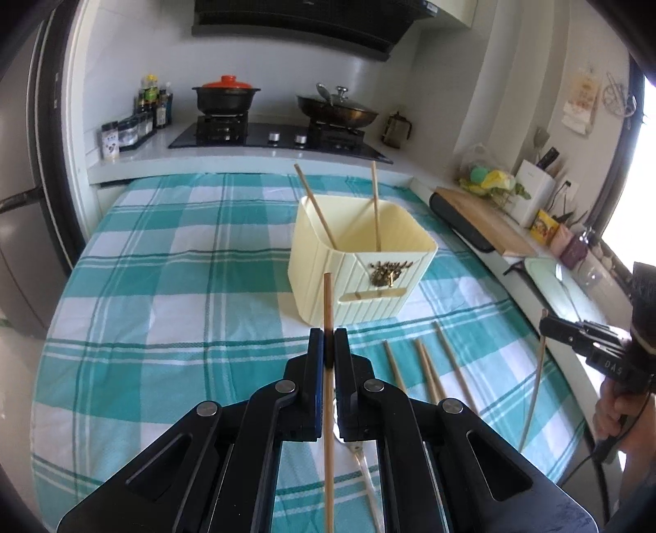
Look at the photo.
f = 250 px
**Question:** How far from the camera would you say point x=391, y=313 is? Reply in plain English.
**Answer:** 351 mm, roughly.

**Question:** Depth of point x=306, y=70 from the viewer? Reply in plain English.
**Answer:** Point x=306, y=70 sits about 889 mm away.

**Question:** Guess how far point x=124, y=292 is from the lens. Reply in plain English.
**Answer:** I'd say 279 mm.

**Question:** When you look at this photo, can you tell me which of the two, point x=444, y=158 or point x=306, y=108, is positioned farther away from the camera that took it? Reply in plain English.
**Answer:** Point x=444, y=158 lies farther out.

**Question:** I want to know how far point x=363, y=307 is from the camera. Reply in plain English.
**Answer:** About 316 mm.

**Question:** Depth to point x=181, y=164, please. Reply in plain English.
**Answer:** Approximately 543 mm.

